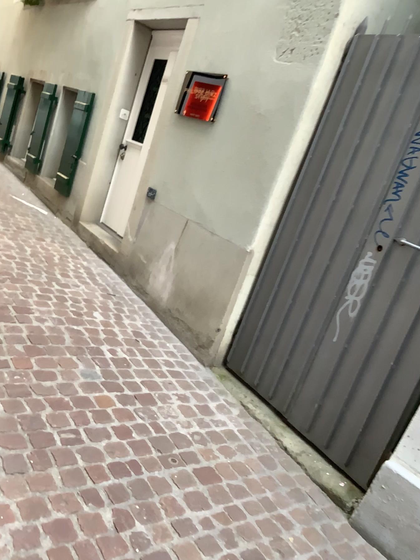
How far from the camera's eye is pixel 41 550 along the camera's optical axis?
1.46 meters

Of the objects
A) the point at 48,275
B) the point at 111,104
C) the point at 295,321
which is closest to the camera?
the point at 295,321

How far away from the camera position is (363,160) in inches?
99.5

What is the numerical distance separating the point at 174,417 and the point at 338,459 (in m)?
0.80

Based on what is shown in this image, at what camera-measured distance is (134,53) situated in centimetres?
455

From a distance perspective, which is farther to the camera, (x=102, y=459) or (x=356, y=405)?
(x=356, y=405)

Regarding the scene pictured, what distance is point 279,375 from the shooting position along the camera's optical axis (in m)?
2.74

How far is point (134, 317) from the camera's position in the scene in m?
3.41

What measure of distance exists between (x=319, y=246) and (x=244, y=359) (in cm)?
80

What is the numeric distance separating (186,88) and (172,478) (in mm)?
2715

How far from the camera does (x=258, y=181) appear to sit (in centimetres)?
290

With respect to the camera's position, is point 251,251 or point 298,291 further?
point 251,251

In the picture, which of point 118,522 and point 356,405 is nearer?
point 118,522

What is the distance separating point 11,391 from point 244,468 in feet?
3.50

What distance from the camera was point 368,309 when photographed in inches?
93.4

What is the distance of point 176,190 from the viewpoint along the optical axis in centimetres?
356

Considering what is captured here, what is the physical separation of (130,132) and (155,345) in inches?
94.7

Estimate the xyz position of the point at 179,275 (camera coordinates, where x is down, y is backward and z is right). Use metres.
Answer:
(-0.03, -3.43, -0.21)

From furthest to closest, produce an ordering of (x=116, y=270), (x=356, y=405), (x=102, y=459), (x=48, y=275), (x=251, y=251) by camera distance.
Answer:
(x=116, y=270)
(x=48, y=275)
(x=251, y=251)
(x=356, y=405)
(x=102, y=459)

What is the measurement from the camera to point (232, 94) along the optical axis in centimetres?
321

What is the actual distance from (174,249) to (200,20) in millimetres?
1683

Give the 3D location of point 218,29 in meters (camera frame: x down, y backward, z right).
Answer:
(-1.72, -3.42, 0.06)

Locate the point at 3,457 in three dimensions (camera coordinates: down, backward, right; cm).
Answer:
(62, -174, -72)
